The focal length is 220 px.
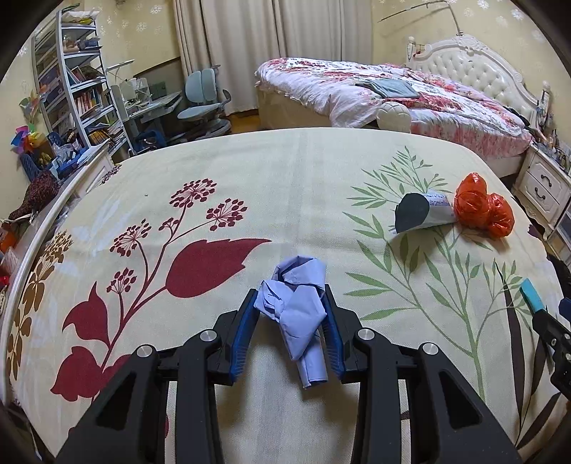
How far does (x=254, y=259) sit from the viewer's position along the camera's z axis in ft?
0.504

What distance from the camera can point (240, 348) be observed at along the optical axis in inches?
3.03

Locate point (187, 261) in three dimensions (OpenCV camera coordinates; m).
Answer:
(-0.077, 0.017, 0.158)

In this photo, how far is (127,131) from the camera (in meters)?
1.327

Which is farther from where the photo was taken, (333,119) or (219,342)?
(333,119)

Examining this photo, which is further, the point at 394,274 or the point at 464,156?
the point at 464,156

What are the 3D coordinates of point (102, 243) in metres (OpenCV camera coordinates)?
(-0.210, 0.004, 0.184)

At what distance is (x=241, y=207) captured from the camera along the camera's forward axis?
7.66 inches

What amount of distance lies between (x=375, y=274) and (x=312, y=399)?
87 mm

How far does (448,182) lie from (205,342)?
277mm

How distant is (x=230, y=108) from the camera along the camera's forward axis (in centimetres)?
225.1

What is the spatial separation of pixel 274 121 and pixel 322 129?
60.48 inches

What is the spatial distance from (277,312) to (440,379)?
0.252 feet

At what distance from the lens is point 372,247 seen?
15.0 centimetres

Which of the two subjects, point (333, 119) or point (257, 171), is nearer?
point (257, 171)

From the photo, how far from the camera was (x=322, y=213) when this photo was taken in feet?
0.585

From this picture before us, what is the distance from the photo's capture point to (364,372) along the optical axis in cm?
6.1

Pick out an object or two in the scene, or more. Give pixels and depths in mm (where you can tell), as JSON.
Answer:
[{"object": "packet", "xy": [421, 212], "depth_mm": 120}, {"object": "crumpled pale blue paper", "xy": [298, 307], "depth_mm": 98}, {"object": "bag", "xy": [482, 207]}, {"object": "floral tablecloth", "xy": [250, 186], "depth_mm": 217}]
